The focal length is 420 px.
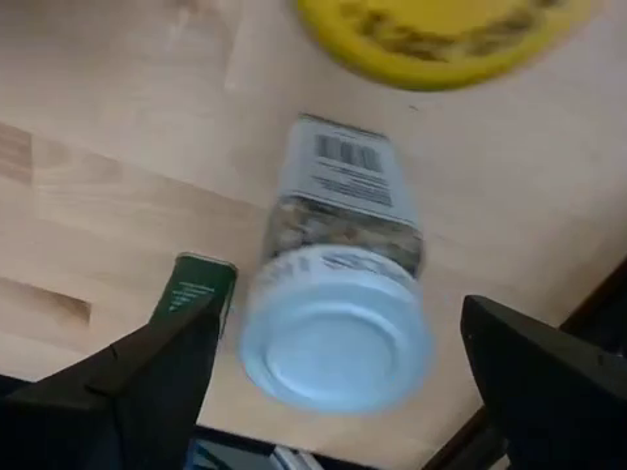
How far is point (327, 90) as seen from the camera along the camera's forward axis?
0.17 m

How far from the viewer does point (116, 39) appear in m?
0.16

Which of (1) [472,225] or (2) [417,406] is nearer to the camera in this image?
(1) [472,225]

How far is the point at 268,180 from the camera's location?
0.630 ft

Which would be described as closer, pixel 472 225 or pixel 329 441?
pixel 472 225

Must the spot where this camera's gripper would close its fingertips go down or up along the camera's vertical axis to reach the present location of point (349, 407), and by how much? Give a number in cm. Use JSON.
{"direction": "down", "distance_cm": 2.5}

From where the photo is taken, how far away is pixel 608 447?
0.06 m

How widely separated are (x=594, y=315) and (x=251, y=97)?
7.88 inches

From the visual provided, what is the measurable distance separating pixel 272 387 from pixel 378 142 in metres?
0.11

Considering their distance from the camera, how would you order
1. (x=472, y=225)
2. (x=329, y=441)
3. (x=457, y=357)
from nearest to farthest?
(x=472, y=225), (x=457, y=357), (x=329, y=441)

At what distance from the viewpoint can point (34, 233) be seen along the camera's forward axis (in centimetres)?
21.1

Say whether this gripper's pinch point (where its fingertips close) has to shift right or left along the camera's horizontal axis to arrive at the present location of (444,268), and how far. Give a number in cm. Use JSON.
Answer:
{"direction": "right", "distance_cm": 5.9}

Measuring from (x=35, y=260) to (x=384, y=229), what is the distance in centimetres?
20.2

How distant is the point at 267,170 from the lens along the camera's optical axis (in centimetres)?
18.9

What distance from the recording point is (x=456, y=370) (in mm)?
258

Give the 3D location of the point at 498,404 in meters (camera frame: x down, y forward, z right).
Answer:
(0.036, 0.090, 0.039)

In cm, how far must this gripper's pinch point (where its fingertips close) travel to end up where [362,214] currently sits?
2.5

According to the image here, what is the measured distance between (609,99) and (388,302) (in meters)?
0.14

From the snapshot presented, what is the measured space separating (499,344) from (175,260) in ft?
0.56

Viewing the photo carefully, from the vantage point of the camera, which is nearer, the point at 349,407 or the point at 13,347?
the point at 349,407

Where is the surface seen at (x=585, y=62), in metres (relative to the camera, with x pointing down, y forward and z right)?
(-0.065, 0.161, 0.102)

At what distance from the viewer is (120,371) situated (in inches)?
2.53

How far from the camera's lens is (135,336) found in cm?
7.7

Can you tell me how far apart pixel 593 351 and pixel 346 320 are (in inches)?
1.77

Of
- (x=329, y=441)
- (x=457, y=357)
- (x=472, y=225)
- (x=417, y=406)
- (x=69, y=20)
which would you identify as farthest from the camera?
(x=329, y=441)

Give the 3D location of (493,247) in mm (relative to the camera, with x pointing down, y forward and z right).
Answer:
(6, 208, 87)

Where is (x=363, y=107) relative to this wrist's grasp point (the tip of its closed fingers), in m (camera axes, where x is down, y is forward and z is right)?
(-0.071, 0.063, 0.013)
